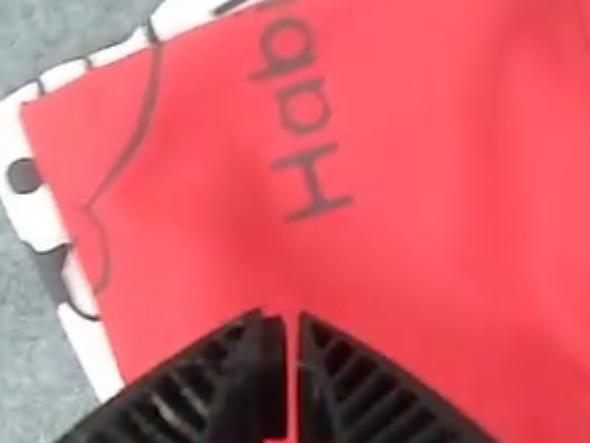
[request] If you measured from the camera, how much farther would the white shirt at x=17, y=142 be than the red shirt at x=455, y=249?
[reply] about 0.034 meters
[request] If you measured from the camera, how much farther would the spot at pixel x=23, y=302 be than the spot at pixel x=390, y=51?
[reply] about 0.053 meters
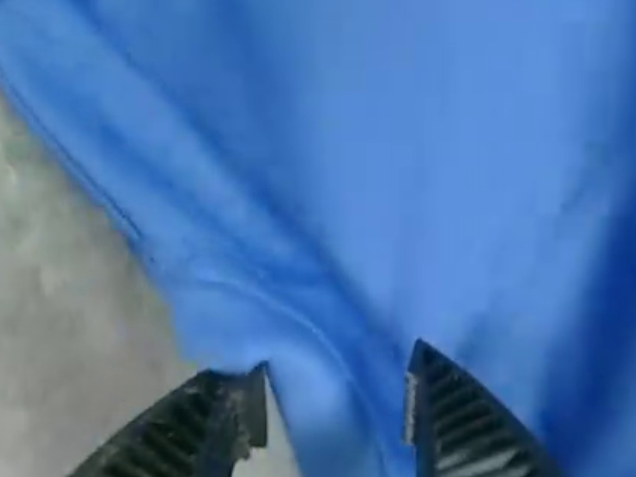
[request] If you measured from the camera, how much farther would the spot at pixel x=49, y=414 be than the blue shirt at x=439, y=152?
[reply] about 0.035 meters
